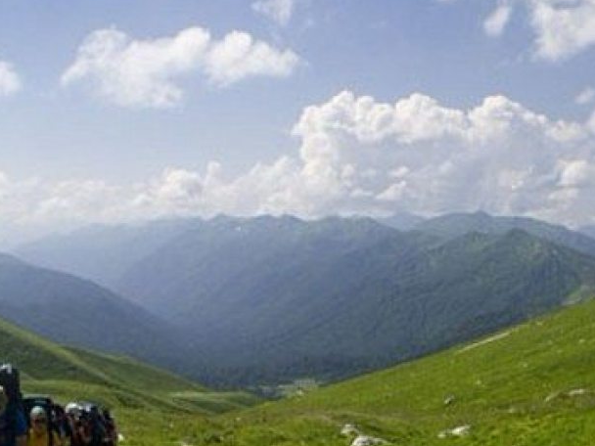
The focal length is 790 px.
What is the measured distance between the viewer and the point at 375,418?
48.6m

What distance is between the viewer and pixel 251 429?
130 ft

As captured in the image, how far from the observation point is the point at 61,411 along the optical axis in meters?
17.5

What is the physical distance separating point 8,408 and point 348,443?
73.3 feet

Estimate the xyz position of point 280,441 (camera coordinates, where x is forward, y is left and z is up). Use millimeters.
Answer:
(34369, 721, -9553)

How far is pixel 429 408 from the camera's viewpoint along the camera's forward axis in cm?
6290

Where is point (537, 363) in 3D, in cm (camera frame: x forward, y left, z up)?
(6755, -2085, -1220)

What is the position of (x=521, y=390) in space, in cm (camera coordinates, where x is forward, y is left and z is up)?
(5905, -1697, -1275)

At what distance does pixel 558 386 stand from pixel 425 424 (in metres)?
15.6

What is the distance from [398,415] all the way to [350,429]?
2098 cm

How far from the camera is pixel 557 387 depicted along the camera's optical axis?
54915mm

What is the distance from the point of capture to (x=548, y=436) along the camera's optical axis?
26.3 metres

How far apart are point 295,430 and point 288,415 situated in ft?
56.6

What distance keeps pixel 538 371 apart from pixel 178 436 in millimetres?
36378

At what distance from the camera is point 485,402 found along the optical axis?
56.4 m

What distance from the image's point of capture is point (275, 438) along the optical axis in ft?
116

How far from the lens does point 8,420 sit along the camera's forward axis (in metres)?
14.2
